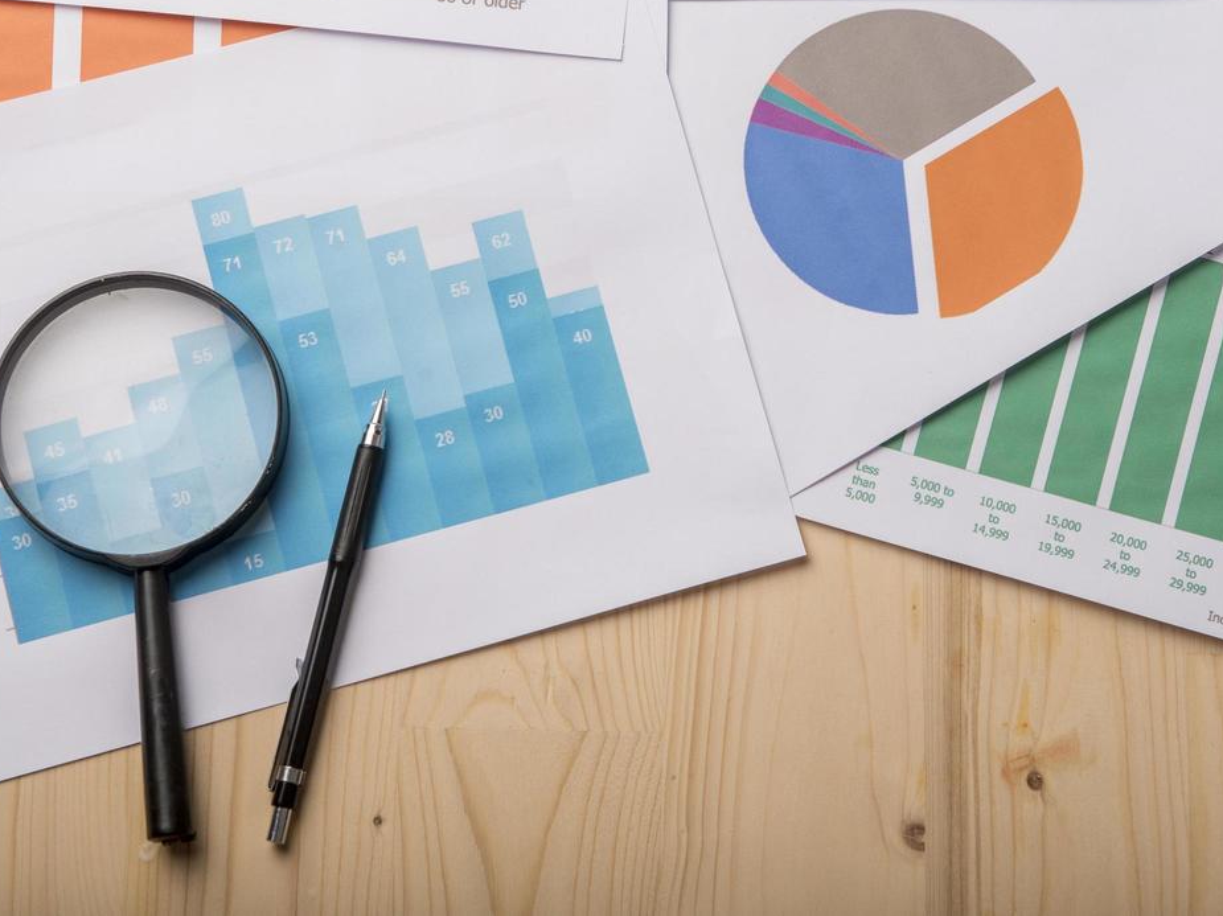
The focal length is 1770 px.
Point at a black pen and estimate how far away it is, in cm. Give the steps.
Pixel: (327, 625)
Edges: (273, 842), (385, 393)
Apparent size = sqrt((385 - 273)^2 + (842 - 393)^2) = 463 px
True size: about 13.9 cm
Depth = focal length * true size / apparent size = 1770 * 13.9 / 463 = 53.1 cm
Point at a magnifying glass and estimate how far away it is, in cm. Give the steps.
Pixel: (142, 460)
Edges: (127, 274), (169, 837)
Apparent size = sqrt((169 - 127)^2 + (837 - 274)^2) = 565 px
True size: about 16.9 cm
Depth = focal length * true size / apparent size = 1770 * 16.9 / 565 = 52.9 cm
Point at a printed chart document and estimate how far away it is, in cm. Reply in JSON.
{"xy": [964, 184], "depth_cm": 55.9}
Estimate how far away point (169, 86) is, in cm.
54.8
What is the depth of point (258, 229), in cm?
54.7
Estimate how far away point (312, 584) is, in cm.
54.0
